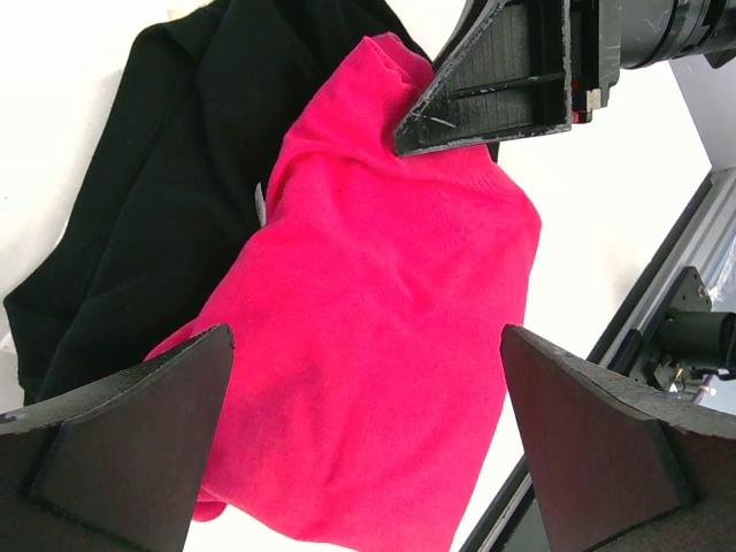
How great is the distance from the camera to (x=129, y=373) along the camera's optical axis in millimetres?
101

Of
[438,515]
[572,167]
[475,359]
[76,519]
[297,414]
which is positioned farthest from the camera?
[572,167]

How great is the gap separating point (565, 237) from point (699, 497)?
41.9 cm

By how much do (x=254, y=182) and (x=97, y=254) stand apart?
0.265ft

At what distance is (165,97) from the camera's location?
224mm

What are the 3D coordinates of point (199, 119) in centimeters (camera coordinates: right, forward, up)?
(-8.6, 22.5, 8.2)

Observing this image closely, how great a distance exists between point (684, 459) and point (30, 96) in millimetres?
310

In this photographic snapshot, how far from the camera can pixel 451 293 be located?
0.769ft

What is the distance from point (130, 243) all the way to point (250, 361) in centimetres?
8.4

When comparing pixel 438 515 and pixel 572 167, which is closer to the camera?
pixel 438 515

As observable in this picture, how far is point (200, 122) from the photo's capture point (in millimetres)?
224

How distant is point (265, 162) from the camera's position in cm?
23.6

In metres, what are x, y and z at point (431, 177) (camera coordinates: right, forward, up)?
(0.030, 0.223, 0.052)

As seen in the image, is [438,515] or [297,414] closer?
[297,414]

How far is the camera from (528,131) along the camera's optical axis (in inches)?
8.12

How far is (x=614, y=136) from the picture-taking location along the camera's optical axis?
49.4cm

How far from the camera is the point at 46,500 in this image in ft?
0.21
